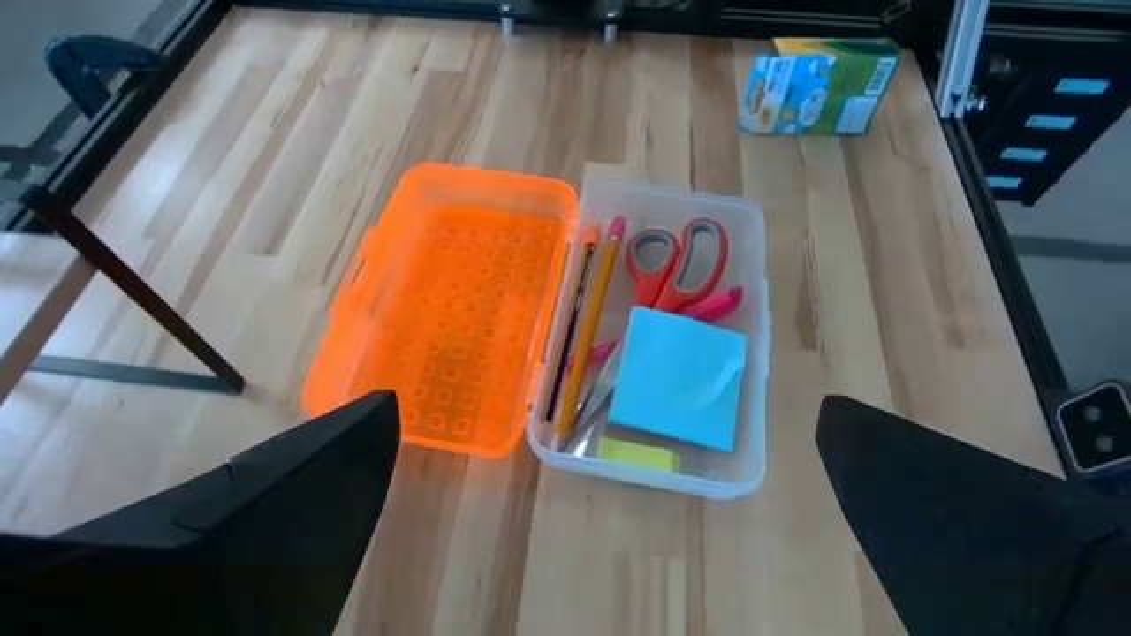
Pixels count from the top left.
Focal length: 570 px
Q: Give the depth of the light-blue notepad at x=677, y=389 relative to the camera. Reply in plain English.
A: From the lens, the light-blue notepad at x=677, y=389 is about 35.5 centimeters away.
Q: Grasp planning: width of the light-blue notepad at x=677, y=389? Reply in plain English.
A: For the light-blue notepad at x=677, y=389, the width is 7.6 centimeters.
